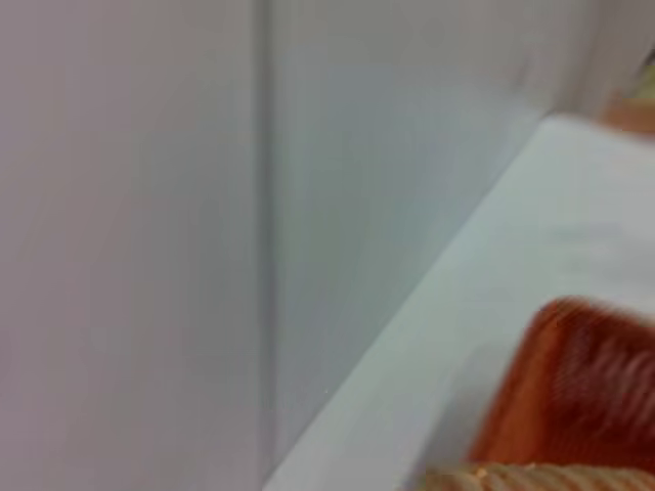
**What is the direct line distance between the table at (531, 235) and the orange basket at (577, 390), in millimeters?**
214

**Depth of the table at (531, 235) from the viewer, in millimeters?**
645

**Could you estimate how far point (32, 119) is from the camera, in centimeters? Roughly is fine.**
17

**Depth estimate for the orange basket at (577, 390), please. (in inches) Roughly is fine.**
18

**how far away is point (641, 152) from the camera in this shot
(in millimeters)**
753

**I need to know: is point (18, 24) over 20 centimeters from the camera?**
No.

